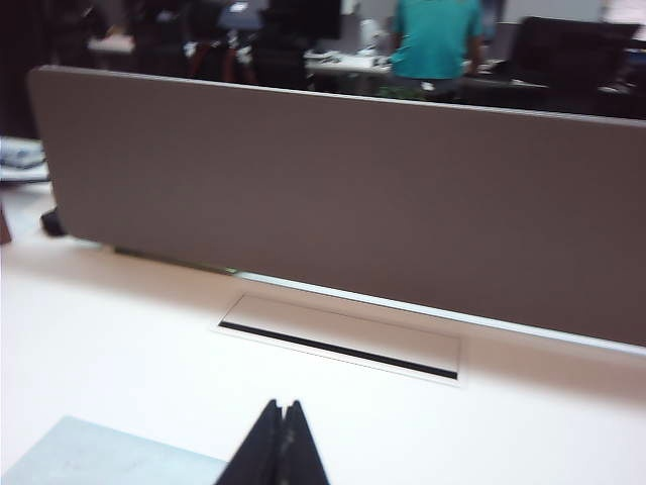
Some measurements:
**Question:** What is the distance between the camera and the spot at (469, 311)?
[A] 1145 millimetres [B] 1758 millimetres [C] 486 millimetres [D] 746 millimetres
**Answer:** [D] 746 millimetres

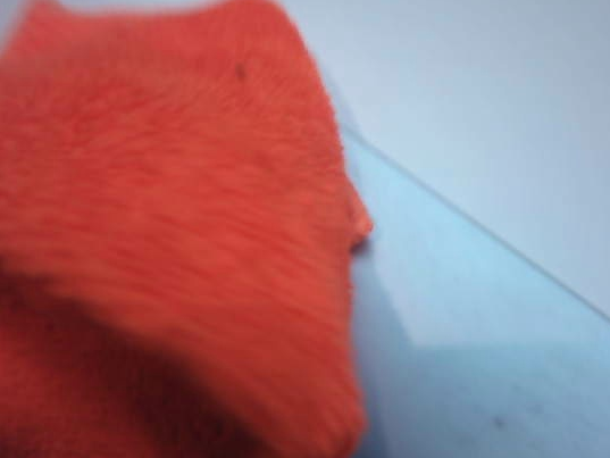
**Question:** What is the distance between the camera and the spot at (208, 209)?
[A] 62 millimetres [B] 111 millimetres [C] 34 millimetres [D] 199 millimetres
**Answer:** [B] 111 millimetres

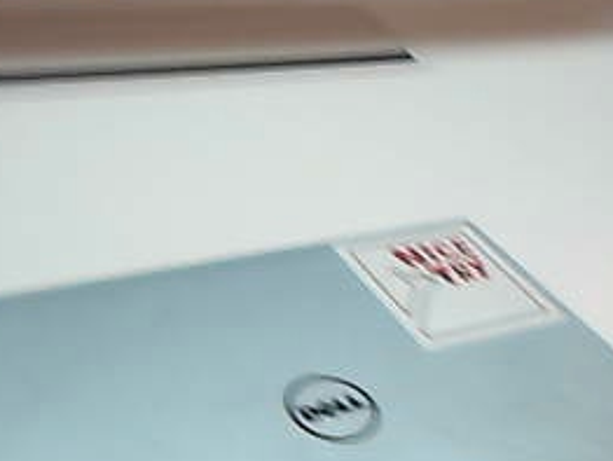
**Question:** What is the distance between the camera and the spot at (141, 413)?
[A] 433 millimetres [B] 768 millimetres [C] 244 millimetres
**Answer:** [A] 433 millimetres

